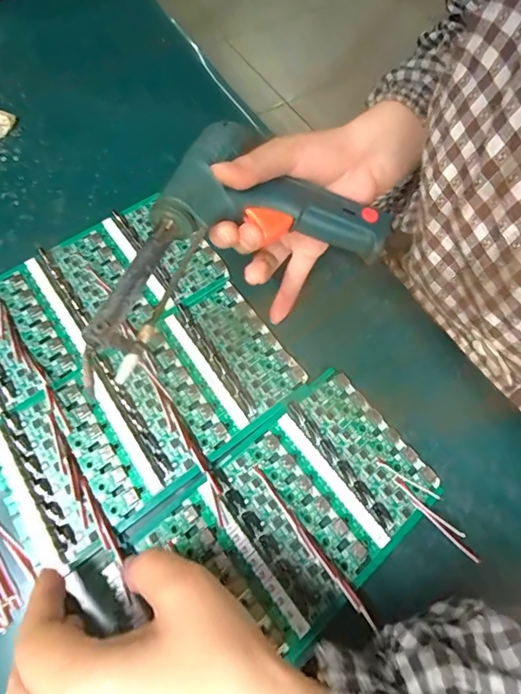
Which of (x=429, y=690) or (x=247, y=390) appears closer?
(x=429, y=690)

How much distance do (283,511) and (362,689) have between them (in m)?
0.111

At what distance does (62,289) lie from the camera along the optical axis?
34.0cm

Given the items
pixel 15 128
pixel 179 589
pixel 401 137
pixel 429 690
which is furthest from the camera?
pixel 15 128

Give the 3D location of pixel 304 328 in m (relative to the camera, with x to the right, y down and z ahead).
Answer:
(0.035, -0.015, 0.329)

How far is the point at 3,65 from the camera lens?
1.405 ft

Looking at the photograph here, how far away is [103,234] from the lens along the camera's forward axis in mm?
360

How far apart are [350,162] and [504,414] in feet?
0.692

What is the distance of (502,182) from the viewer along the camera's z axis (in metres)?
0.205

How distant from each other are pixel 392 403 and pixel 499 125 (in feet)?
0.618

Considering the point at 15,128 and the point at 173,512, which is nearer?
the point at 173,512

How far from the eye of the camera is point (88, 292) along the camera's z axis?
0.342 metres

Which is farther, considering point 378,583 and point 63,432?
point 63,432

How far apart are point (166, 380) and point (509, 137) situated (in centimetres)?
25.7

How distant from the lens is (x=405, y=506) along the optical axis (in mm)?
284

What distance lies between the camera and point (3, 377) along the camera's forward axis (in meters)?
0.318

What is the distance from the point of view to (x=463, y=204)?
9.09 inches

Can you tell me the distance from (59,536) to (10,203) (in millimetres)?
262

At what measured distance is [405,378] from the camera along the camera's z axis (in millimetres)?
314

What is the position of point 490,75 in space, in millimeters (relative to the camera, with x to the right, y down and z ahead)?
(119, -140, 199)

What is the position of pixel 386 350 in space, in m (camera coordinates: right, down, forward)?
(0.095, 0.002, 0.324)

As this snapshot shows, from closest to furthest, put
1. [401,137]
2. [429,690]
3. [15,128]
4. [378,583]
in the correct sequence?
[429,690], [378,583], [401,137], [15,128]
